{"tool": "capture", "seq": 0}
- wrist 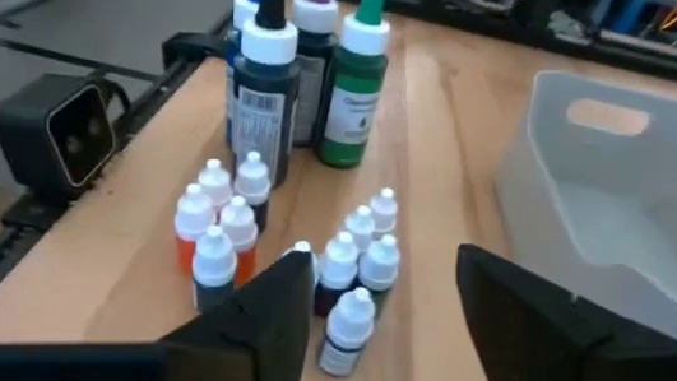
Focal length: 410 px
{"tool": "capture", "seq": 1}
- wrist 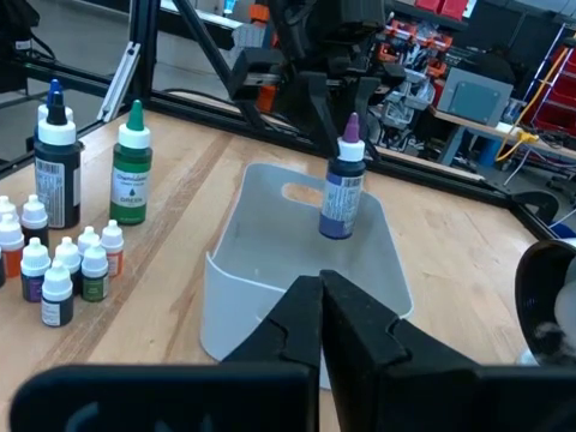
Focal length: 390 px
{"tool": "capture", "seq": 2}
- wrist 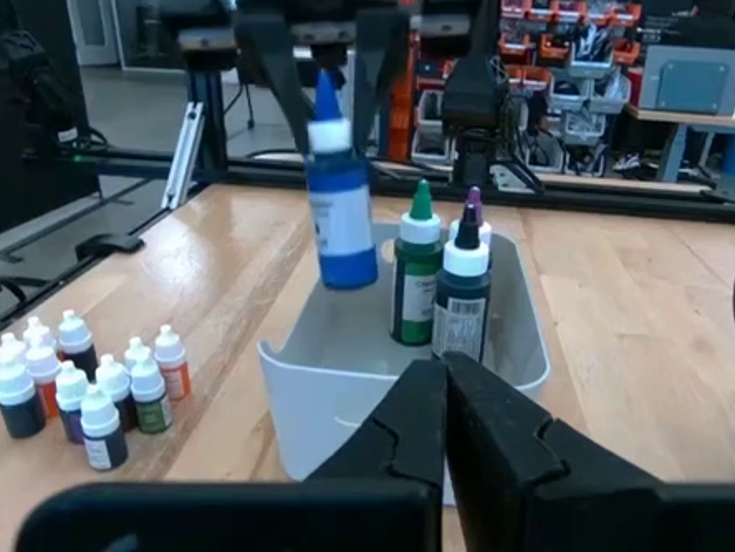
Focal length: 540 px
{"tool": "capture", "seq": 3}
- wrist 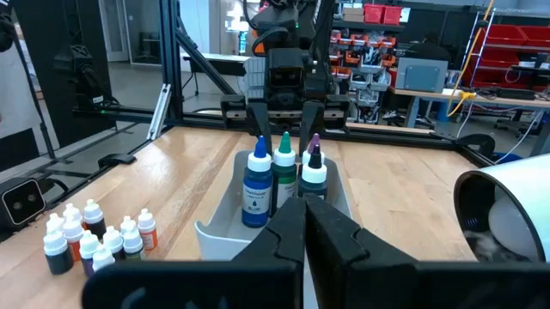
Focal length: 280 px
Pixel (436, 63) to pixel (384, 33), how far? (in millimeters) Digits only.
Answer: 442
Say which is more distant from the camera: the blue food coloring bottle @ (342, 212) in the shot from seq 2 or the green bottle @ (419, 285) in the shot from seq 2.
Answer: green bottle
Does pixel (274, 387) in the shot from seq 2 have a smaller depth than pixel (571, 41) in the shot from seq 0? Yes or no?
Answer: Yes.
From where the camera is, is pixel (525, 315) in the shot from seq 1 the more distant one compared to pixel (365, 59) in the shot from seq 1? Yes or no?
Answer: No.
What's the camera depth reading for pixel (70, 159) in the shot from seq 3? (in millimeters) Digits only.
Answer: 2391
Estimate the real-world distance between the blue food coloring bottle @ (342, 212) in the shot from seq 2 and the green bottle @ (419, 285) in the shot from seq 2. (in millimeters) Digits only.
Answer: 99
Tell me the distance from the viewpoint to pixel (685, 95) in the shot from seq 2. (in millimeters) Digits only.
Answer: 1990
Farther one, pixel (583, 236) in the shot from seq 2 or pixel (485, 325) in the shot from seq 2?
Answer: pixel (583, 236) in the shot from seq 2
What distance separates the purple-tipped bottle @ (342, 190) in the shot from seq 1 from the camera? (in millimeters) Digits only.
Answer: 356
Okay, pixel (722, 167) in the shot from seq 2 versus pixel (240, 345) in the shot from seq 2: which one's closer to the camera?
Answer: pixel (240, 345) in the shot from seq 2
